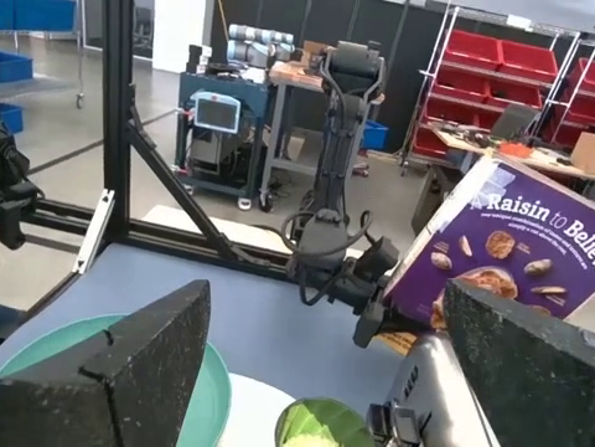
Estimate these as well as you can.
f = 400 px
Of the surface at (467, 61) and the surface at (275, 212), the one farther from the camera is the surface at (467, 61).
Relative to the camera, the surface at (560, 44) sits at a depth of 3.91 m.
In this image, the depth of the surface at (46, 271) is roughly 1.94 m.
